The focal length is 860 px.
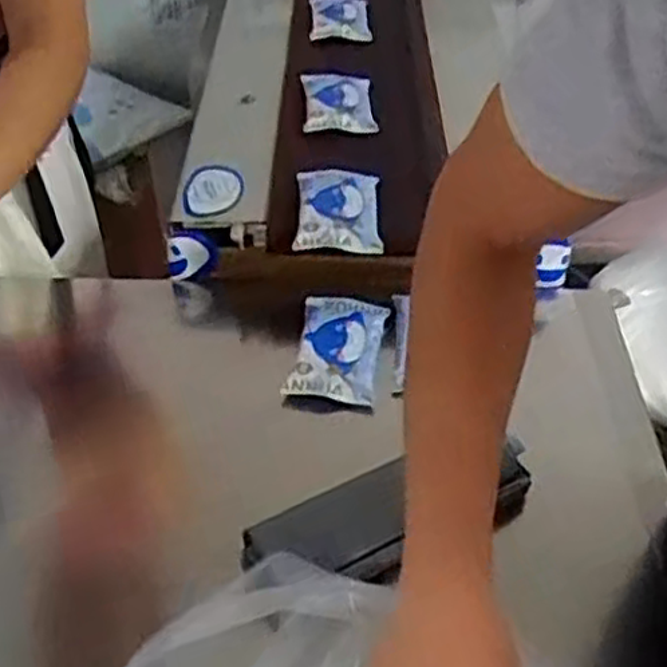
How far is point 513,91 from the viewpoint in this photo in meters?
0.360

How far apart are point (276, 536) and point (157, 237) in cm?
97.7

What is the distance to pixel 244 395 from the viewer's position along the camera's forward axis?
3.505 feet

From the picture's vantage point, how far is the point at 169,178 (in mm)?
1585

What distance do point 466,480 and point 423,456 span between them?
29 mm

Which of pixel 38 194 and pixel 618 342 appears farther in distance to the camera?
pixel 618 342

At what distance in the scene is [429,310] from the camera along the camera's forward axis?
455 millimetres

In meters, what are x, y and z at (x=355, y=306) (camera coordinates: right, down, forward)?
(0.023, -0.029, 0.908)

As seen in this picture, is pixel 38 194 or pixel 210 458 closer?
pixel 38 194

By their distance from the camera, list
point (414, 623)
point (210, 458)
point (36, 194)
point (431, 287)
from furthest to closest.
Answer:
point (210, 458) → point (36, 194) → point (414, 623) → point (431, 287)

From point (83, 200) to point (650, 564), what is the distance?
75.6cm

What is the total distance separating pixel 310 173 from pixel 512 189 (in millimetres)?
538

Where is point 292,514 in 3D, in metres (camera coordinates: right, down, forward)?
(-0.032, 0.142, 0.679)

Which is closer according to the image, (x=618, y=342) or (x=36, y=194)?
(x=36, y=194)

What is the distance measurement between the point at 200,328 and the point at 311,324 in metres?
0.177

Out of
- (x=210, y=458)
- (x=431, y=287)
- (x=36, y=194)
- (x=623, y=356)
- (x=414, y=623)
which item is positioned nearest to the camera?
(x=431, y=287)

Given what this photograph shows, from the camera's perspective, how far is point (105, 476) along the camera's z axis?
1.023 m

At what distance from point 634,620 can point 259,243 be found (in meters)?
0.518

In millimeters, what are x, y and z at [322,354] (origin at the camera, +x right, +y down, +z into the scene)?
(-11, 20, 832)

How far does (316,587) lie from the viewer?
542 mm

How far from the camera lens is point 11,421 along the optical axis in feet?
2.809

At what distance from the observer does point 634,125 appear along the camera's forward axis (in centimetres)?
30.6

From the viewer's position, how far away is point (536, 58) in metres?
0.352
